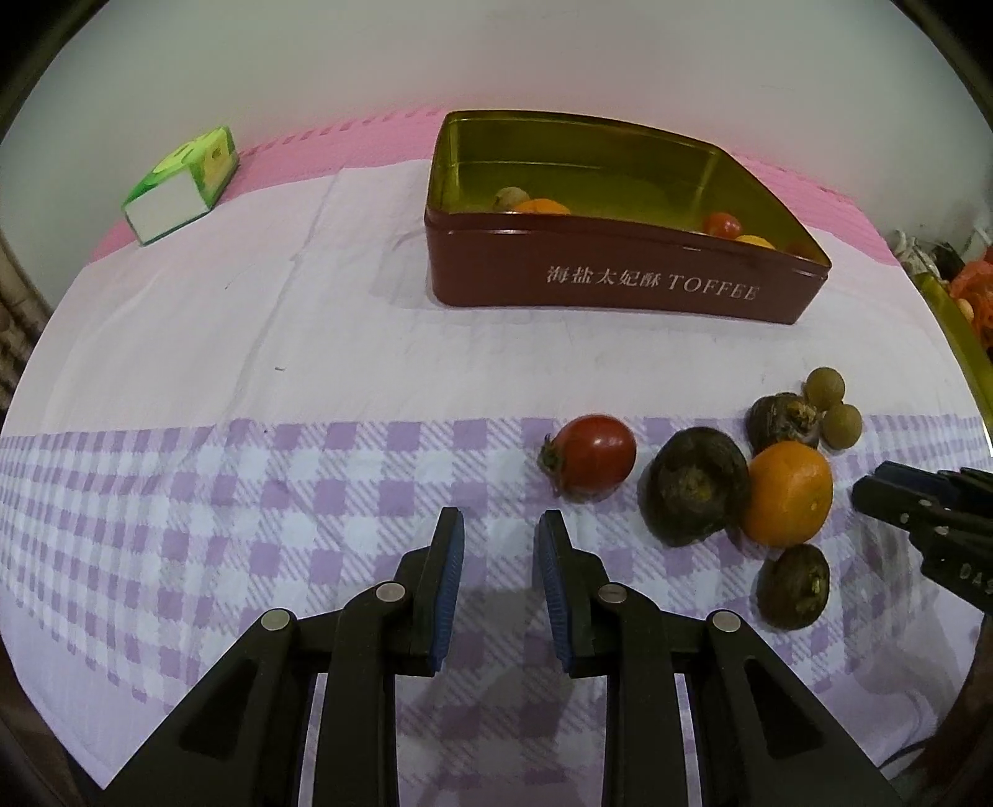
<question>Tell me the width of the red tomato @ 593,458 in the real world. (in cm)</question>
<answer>Best guess: 3.1 cm.</answer>
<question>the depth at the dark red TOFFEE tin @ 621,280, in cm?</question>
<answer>Approximately 16.5 cm.</answer>
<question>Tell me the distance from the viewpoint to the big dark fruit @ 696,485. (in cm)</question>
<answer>Estimated at 11.5 cm.</answer>
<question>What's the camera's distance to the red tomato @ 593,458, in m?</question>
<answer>0.120 m from the camera.</answer>
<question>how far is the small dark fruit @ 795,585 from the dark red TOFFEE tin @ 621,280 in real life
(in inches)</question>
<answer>Approximately 6.0 in.</answer>
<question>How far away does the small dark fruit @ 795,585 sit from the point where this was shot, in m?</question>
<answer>Roughly 0.098 m.</answer>
